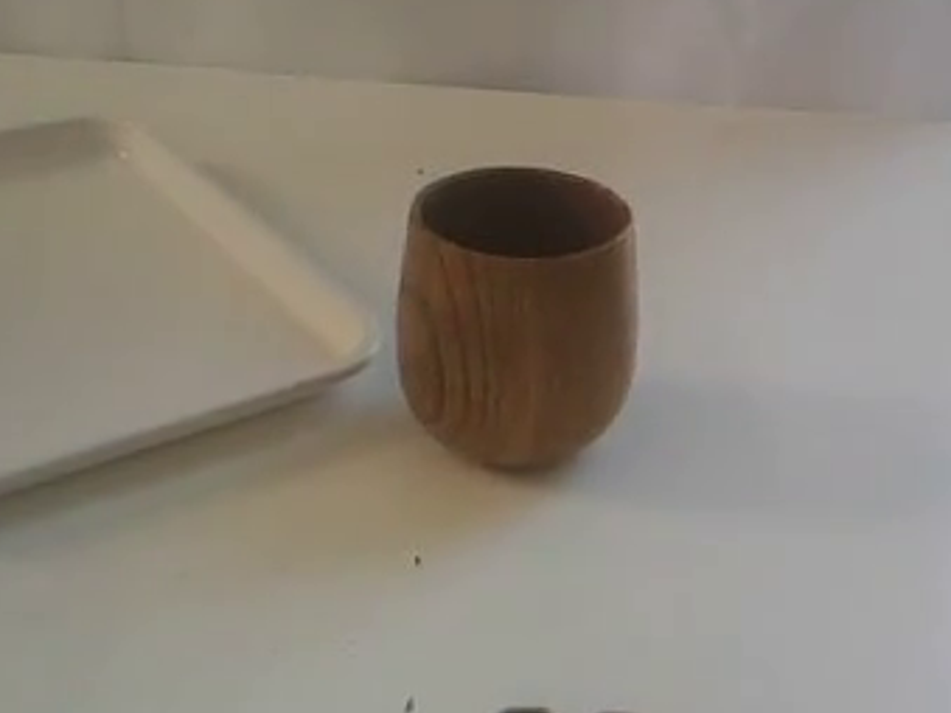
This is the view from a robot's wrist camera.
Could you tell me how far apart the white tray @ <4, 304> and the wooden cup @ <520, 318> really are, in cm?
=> 21.7 cm
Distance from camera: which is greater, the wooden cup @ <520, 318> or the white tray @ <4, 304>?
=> the white tray
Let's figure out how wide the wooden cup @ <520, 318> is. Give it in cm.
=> 7.3 cm
